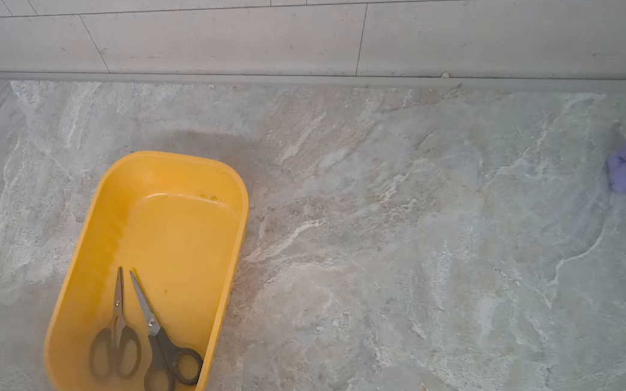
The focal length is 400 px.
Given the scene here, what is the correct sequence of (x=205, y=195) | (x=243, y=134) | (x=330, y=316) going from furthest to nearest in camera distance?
(x=243, y=134) > (x=205, y=195) > (x=330, y=316)

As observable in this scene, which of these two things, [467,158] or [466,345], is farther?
[467,158]

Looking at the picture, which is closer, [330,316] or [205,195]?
[330,316]

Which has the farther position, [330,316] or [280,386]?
[330,316]

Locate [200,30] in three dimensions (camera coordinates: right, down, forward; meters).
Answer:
(-0.142, -0.186, 0.514)

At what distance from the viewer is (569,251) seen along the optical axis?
444 millimetres

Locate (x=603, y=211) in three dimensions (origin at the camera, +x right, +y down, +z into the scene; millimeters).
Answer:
(258, 21, 460)

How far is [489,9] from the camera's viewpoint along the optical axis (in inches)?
19.02

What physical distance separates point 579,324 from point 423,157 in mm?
199

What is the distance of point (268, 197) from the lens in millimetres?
470

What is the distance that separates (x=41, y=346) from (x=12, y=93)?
0.371 meters

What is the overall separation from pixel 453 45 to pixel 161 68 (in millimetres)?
355

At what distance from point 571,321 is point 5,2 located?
28.04 inches

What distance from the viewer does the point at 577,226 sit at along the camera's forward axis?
17.90 inches

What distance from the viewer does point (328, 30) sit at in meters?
0.507

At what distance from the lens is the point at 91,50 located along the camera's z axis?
1.779ft

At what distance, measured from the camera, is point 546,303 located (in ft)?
1.388

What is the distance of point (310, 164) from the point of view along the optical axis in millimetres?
486

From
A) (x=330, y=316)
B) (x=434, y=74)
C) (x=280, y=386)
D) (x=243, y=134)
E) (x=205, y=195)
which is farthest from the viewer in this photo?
(x=434, y=74)

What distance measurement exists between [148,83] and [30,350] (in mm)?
357

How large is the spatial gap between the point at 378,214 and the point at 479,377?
0.556 feet

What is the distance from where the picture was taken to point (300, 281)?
428 mm

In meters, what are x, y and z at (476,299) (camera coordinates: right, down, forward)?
(0.147, 0.095, 0.424)
